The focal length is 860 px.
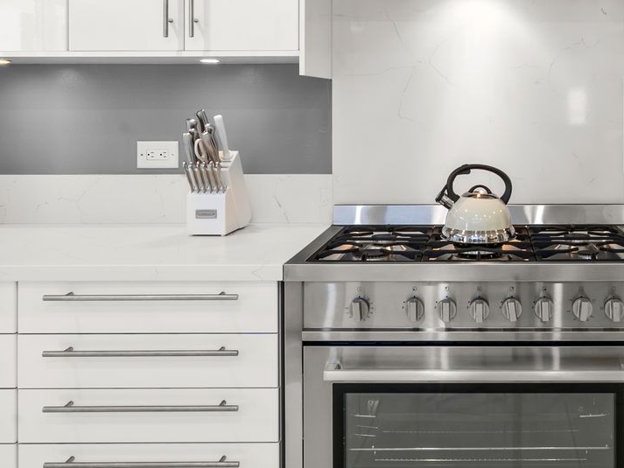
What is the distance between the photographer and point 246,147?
9.33ft

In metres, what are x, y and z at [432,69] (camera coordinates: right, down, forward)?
(0.38, -0.52, 2.70)

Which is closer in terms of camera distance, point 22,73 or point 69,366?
point 69,366

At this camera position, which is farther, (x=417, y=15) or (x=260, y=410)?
(x=417, y=15)

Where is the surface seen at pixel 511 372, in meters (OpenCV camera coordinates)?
(0.48, 0.33, 2.09)

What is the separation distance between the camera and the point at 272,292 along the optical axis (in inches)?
85.8

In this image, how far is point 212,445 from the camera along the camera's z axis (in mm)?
2253

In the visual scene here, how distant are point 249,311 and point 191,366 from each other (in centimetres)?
19

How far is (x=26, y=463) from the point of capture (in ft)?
7.66

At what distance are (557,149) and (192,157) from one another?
3.65 feet

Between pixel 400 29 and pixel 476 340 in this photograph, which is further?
pixel 400 29

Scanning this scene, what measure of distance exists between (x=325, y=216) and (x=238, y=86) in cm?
50

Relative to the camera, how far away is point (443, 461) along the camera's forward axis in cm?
218

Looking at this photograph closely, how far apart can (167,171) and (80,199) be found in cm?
29

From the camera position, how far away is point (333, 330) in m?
2.18

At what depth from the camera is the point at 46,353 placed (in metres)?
2.29

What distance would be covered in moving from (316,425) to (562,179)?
109 cm

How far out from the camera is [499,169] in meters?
2.69

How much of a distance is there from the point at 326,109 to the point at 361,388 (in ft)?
3.20

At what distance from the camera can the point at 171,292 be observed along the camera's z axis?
7.25 feet

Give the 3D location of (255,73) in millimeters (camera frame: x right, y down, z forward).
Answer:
(-174, -518, 2814)
